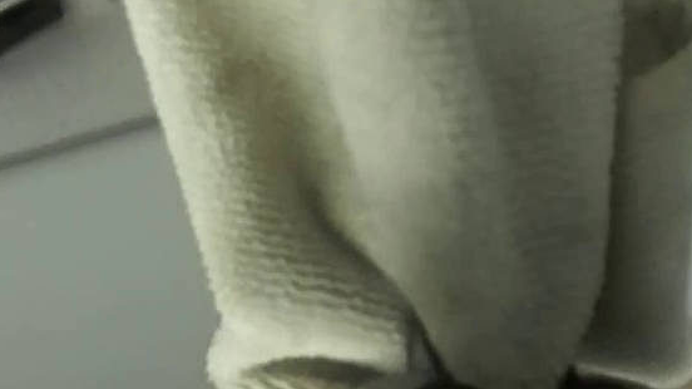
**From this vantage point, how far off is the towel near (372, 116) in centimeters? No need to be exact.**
Depth: 14 cm.

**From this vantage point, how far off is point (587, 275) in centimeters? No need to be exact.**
Depth: 15 cm.

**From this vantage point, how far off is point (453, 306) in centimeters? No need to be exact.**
Depth: 14 cm.

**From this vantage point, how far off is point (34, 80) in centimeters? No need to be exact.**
Depth: 66 cm.

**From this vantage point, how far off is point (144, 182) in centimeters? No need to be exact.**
Depth: 59 cm.

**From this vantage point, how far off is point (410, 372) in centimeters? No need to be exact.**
Depth: 15 cm.

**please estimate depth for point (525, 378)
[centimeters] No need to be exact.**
It's roughly 14 cm from the lens.

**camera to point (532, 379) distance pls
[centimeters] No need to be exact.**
About 14 cm from the camera.

